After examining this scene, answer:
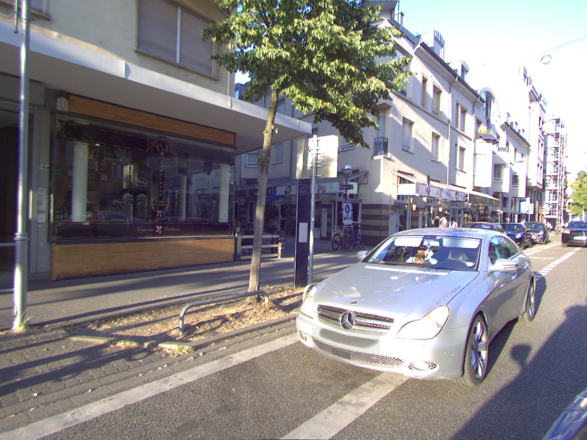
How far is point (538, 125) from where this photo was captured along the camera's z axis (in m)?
44.5

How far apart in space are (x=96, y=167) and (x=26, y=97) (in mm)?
13740

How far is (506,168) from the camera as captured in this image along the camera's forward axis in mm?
33236

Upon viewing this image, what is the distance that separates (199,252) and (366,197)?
10.6 m

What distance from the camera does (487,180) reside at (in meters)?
28.2

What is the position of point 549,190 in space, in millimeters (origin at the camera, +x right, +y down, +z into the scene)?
(38301, -4197, 54217)

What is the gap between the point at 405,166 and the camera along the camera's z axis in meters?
18.9

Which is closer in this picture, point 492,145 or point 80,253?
point 80,253

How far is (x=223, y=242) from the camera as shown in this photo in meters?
10.3

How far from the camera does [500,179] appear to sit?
109 feet

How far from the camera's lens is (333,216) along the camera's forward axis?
82.5 ft

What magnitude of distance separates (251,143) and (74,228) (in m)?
6.46

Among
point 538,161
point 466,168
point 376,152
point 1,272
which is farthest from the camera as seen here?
point 538,161

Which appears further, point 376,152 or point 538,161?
point 538,161

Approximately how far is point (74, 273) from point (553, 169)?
64.0 m

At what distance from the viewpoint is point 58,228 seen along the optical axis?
7.24 m

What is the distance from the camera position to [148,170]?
17998 millimetres

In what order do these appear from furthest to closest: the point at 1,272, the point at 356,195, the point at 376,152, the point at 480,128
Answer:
1. the point at 480,128
2. the point at 356,195
3. the point at 376,152
4. the point at 1,272

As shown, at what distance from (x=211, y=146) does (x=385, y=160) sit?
373 inches

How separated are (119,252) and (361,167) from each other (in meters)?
13.1

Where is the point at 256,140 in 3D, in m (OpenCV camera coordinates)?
(-1.22, -2.52, 12.01)

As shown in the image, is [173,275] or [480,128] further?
[480,128]

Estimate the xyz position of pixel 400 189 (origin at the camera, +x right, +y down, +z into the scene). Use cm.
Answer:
(542, -149, 1833)
